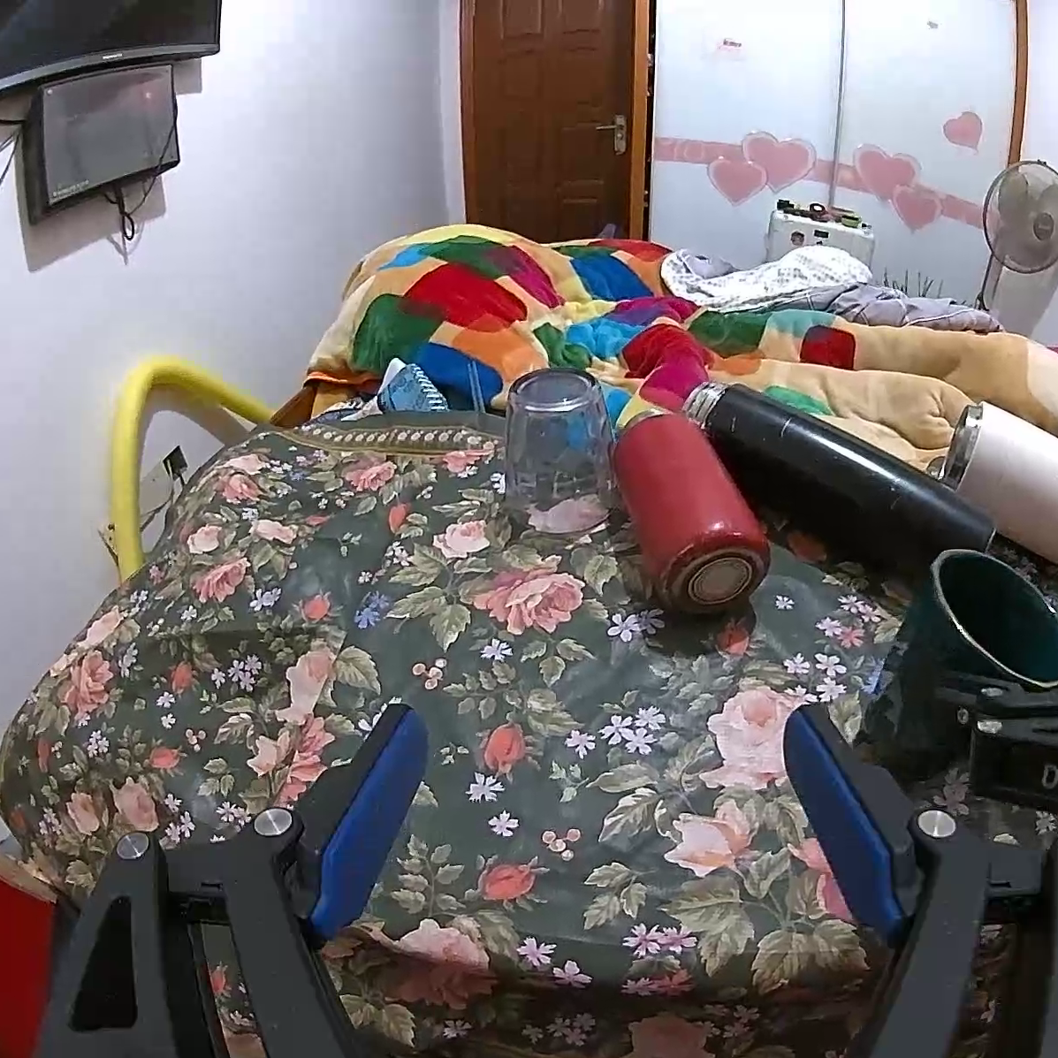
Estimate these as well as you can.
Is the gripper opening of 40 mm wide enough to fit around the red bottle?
No
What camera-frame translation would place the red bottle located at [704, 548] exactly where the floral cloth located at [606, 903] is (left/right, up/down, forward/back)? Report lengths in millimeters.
Left by 45 mm, down by 140 mm and back by 62 mm
